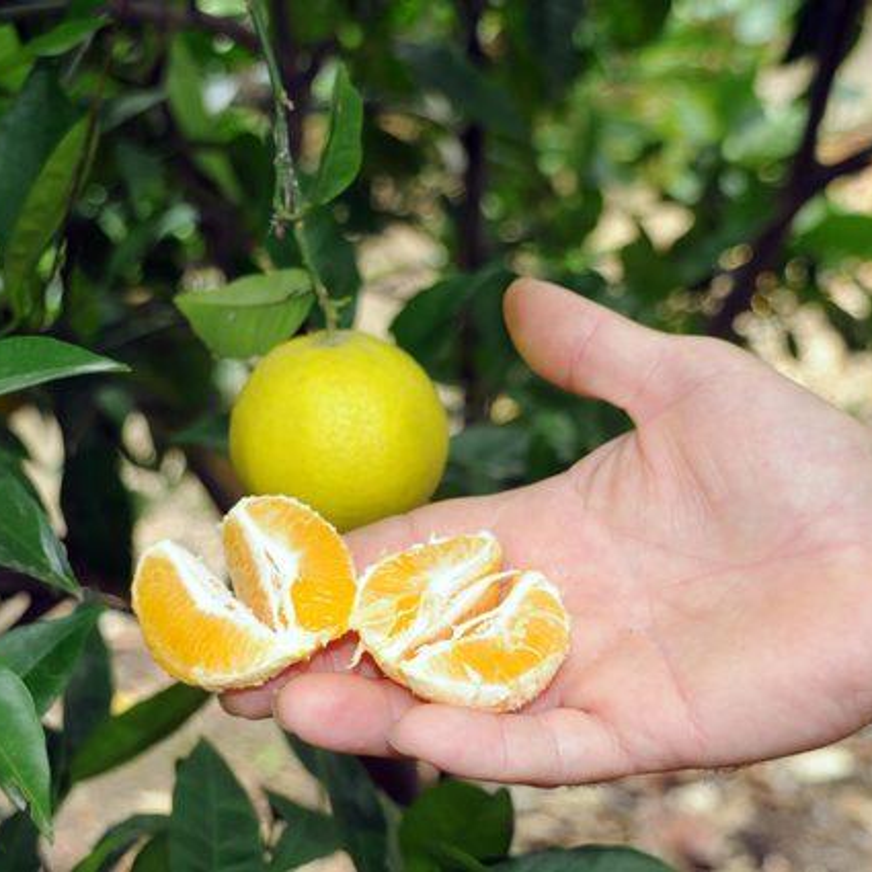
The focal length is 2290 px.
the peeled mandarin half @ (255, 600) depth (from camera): 69.1 centimeters
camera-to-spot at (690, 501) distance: 67.0 centimeters
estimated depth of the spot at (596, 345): 66.3 centimeters
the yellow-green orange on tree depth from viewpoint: 60.5 centimeters
